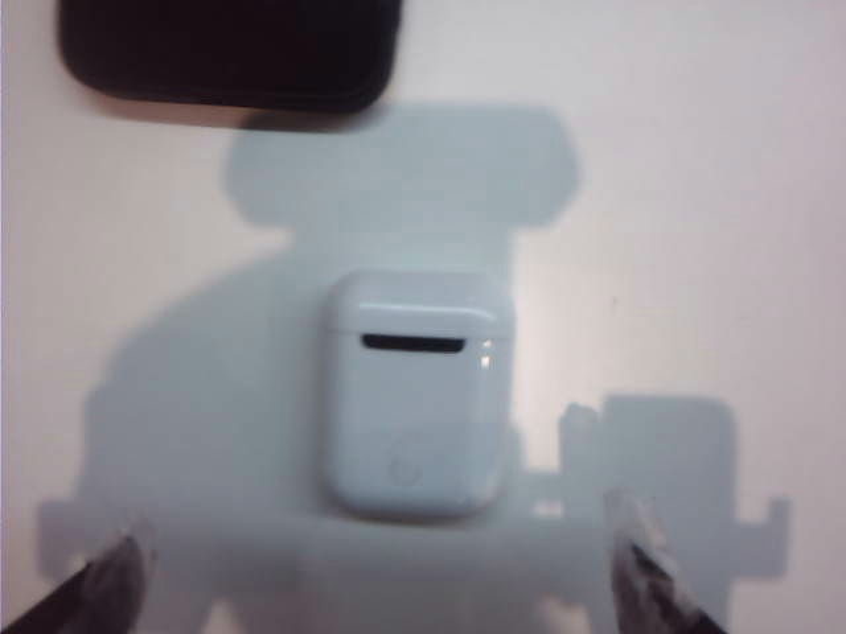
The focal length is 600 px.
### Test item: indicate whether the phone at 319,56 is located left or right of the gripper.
left

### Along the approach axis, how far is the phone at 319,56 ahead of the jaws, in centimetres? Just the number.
8.6

